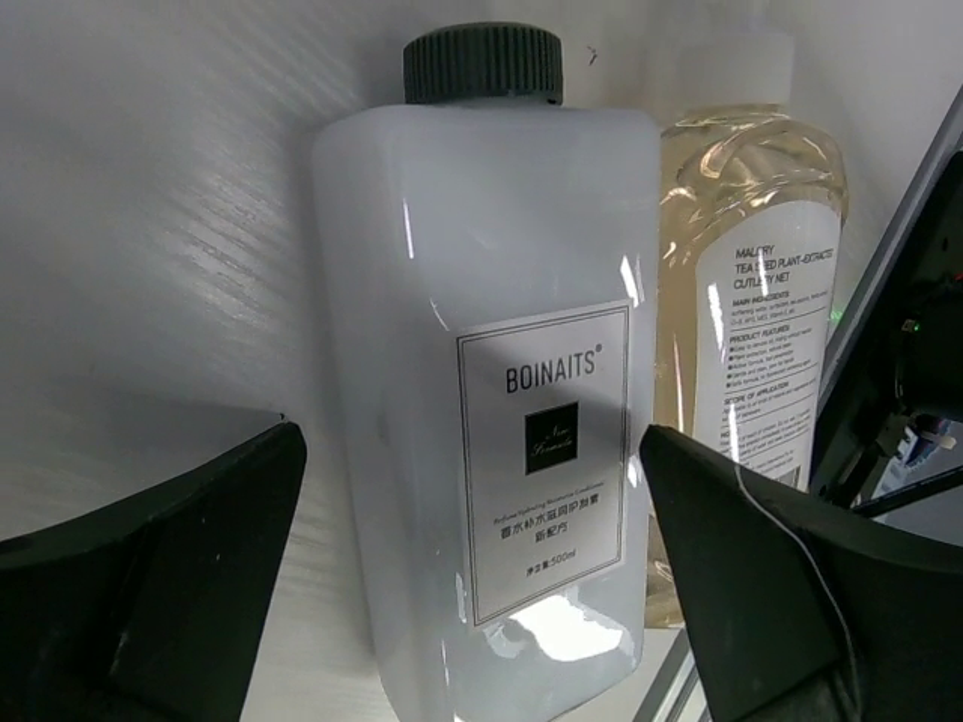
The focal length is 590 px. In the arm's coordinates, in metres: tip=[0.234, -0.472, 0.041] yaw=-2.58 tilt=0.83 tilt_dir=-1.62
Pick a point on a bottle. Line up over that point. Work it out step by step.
Bottle: pixel (489, 214)
Where the gripper would land: (476, 442)
Offset right in the image ~ -0.011 m (measured in the arm's xy plane; from this camera angle, the point appears right of the landing spot)
Offset up in the image ~ 0.055 m
Image right, in the arm's axes = (cos(yaw), sin(yaw)) = (cos(-2.58), sin(-2.58)) = (-0.846, -0.533)
Image up, in the arm's axes = (-sin(yaw), cos(yaw)) = (0.533, -0.846)
Move = offset right * image right + offset up * image up = -0.011 * (-0.846, -0.533) + 0.055 * (0.533, -0.846) = (0.039, -0.041) m
New position = tip + move = (0.234, -0.472) + (0.039, -0.041) = (0.273, -0.513) m
Length of the move = sqrt(0.039**2 + (-0.041)**2) = 0.057 m
Lined up before the move (within 0.02 m)? 0.057 >= 0.02, so no
